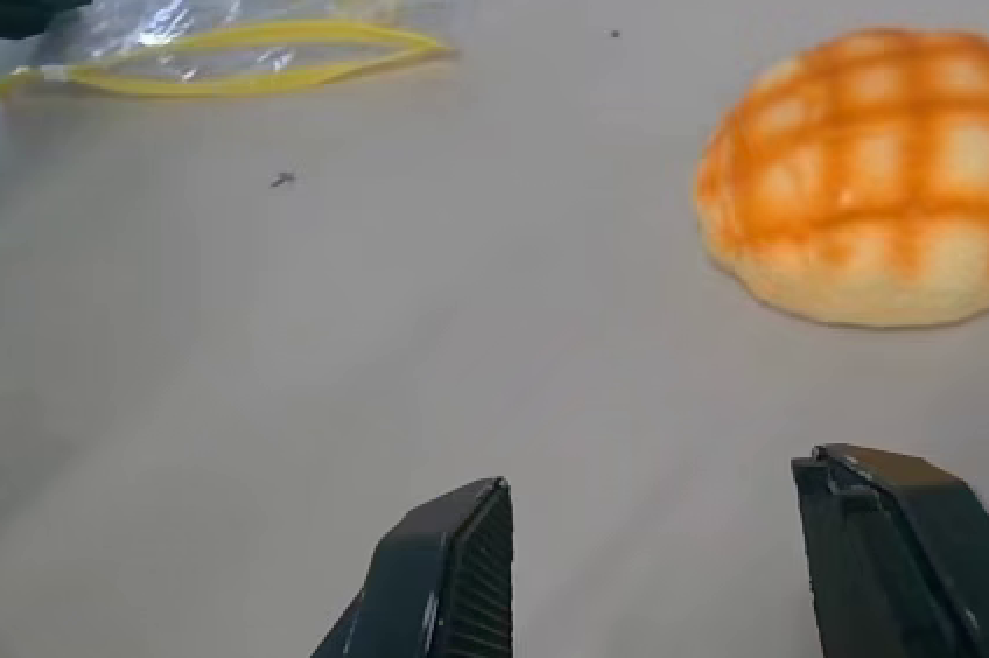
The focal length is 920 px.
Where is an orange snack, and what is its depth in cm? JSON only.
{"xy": [894, 180], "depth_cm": 19.6}
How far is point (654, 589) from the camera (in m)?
0.171
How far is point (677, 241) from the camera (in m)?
0.235
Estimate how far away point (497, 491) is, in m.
0.096
